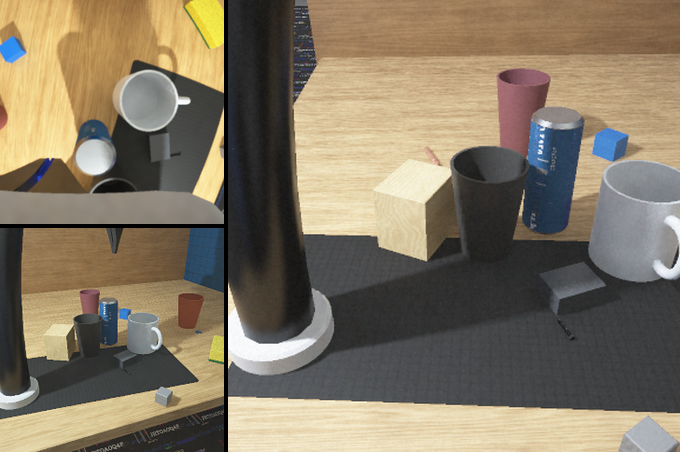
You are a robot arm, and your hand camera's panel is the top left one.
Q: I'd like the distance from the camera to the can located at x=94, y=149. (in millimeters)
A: 242 mm.
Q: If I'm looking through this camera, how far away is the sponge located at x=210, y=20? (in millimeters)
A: 339 mm.
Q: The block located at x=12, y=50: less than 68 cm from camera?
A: Yes.
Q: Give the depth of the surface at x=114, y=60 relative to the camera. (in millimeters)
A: 365 mm.
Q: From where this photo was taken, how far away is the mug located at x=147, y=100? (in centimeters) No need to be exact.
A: 37 cm.
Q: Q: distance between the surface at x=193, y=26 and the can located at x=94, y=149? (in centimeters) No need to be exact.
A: 31 cm.
